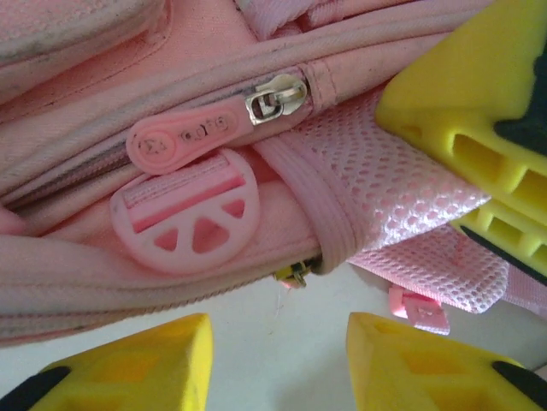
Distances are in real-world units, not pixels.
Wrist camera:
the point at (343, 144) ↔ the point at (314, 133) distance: 0.9 centimetres
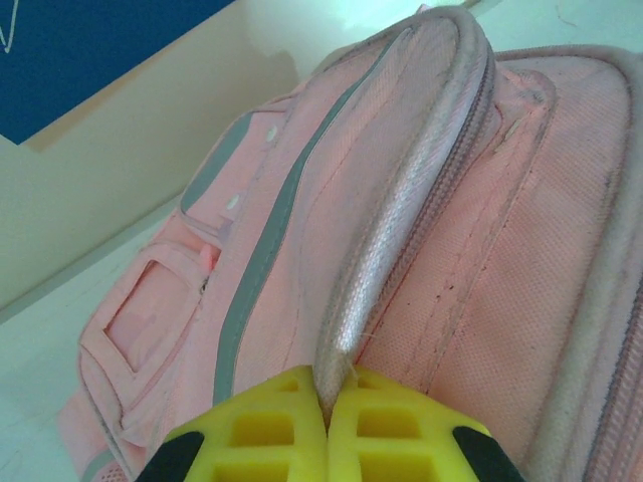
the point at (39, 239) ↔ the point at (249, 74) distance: 29.2 centimetres
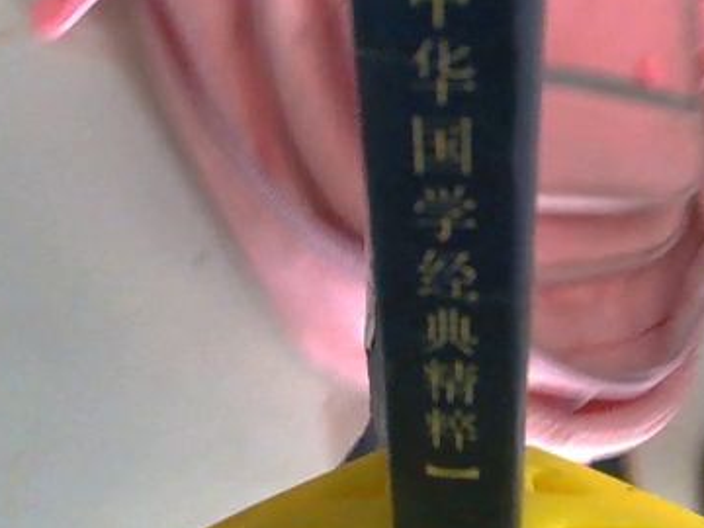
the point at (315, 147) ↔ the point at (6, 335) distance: 10.8 centimetres
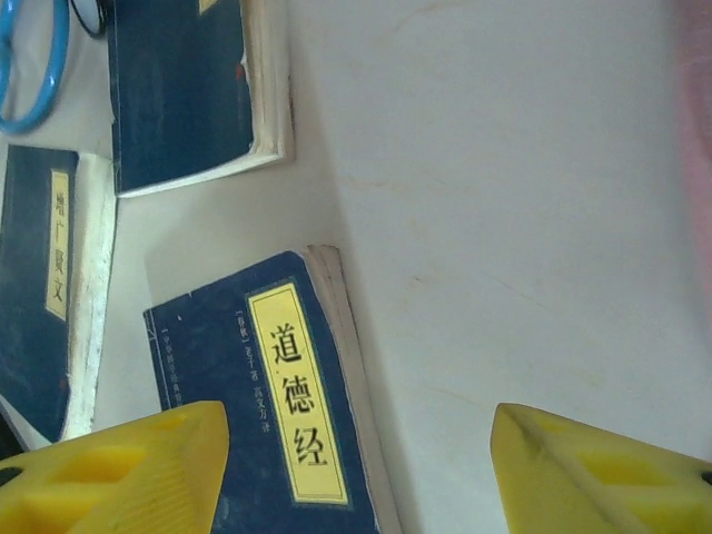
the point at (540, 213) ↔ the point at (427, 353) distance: 6.7 centimetres
